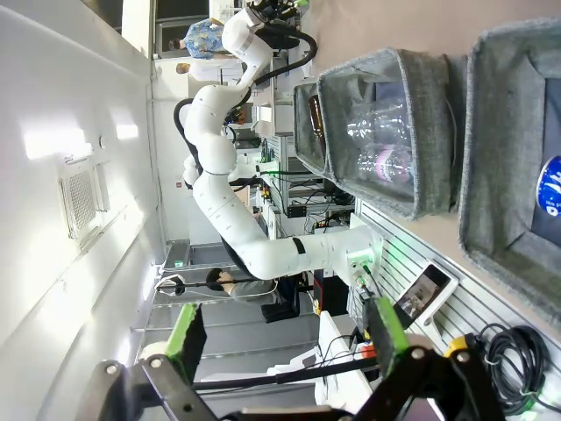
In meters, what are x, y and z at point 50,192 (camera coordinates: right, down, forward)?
(-1.871, -0.188, 2.076)

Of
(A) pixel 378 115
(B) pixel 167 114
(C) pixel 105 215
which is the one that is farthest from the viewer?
(B) pixel 167 114

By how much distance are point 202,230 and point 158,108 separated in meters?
2.490

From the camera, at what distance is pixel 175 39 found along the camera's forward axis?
493.4 cm

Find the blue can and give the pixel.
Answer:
(552, 186)

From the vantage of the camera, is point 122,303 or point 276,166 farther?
point 122,303

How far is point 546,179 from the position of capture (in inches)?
7.61

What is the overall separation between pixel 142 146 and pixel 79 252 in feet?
8.696

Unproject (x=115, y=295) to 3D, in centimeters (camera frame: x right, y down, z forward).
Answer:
(-193.7, 93.2, 326.4)

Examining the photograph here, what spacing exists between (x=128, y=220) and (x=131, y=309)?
1.192 meters

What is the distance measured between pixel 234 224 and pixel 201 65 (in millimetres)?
4066

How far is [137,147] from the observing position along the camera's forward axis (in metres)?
4.475

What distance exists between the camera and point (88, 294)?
2.534m

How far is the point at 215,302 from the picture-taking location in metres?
4.686

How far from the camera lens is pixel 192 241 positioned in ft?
19.965

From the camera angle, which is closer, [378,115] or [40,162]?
[378,115]

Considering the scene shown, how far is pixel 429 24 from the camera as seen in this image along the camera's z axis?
372 mm

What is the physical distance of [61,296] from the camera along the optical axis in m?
2.067
